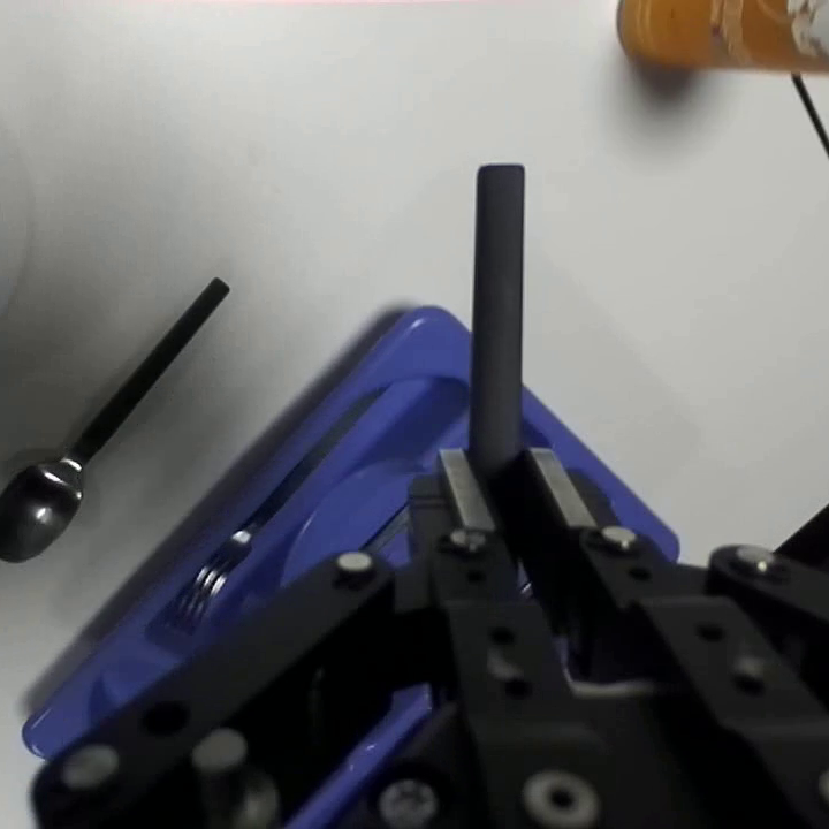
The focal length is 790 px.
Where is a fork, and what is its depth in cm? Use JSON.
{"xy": [497, 311], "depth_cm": 16.1}
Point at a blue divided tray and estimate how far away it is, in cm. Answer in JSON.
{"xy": [433, 332], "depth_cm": 41.2}
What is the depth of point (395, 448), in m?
0.472
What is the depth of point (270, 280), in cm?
42.3
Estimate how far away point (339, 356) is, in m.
0.454
